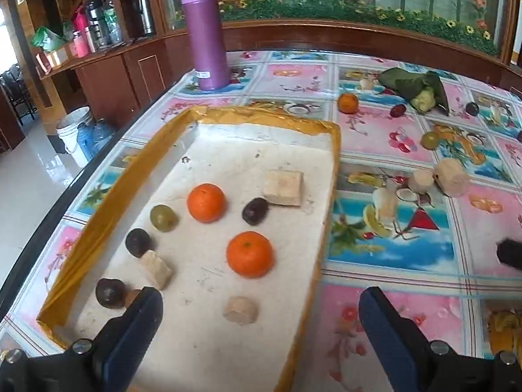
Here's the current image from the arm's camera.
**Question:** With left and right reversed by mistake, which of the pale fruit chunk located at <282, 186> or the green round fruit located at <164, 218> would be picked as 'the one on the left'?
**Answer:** The pale fruit chunk

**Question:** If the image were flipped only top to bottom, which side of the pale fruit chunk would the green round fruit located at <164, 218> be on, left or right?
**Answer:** Left

